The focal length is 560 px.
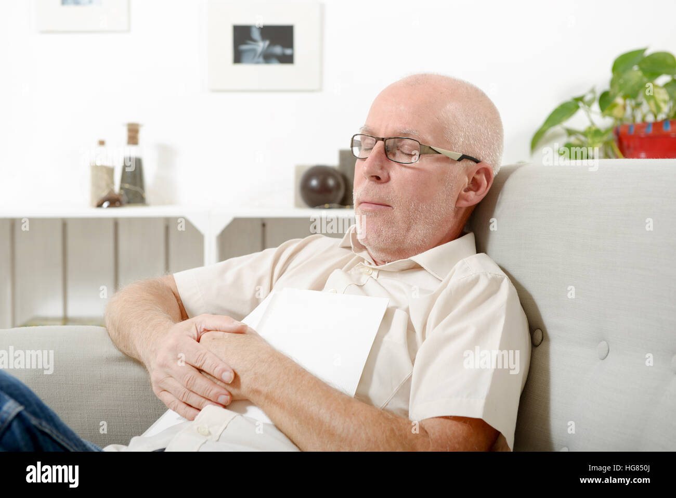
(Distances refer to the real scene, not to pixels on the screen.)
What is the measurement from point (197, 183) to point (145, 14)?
2.48 ft

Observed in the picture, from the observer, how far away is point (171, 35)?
241 cm

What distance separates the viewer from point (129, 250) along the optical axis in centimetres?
248

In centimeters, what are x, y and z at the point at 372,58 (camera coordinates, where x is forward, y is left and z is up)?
(240, -15, 82)

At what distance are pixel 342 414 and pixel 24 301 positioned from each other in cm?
218

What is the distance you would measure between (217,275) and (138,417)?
13.8 inches

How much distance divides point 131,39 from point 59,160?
62 cm

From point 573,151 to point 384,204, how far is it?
1.46m

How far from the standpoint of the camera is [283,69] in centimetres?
241

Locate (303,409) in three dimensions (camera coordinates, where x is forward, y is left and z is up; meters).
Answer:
(0.86, 0.05, -0.25)

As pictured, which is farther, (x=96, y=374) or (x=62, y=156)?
(x=62, y=156)

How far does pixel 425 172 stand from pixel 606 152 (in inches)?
60.3

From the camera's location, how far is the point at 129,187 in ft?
7.64

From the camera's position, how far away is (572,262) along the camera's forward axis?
3.07ft

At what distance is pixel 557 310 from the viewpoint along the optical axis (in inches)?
37.6

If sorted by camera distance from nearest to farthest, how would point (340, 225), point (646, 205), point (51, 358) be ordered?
point (646, 205), point (51, 358), point (340, 225)

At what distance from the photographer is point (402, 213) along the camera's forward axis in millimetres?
1119

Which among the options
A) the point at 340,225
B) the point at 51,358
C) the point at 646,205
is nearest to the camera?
the point at 646,205

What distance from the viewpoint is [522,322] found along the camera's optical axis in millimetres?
963

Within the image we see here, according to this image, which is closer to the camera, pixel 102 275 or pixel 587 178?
pixel 587 178

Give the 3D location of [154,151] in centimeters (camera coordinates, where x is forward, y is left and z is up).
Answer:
(246, 81, 43)

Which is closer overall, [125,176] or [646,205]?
[646,205]

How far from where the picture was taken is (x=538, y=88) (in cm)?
238
